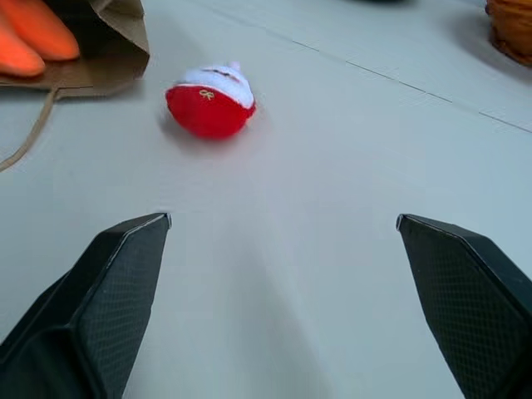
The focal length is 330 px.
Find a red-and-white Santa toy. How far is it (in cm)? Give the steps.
Pixel: (211, 103)
Edges: (171, 112), (252, 94)
Span in pixels = √((252 - 171)² + (112 - 94)²) = 83 px
True span ≈ 5.2 cm
Distance = focal length × true span / span in pixels = 330 × 5.2 / 83 = 20.7 cm
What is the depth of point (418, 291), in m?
0.091
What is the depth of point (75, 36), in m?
0.246
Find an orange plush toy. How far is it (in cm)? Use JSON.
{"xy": [34, 36], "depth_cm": 21.4}
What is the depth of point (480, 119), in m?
0.295
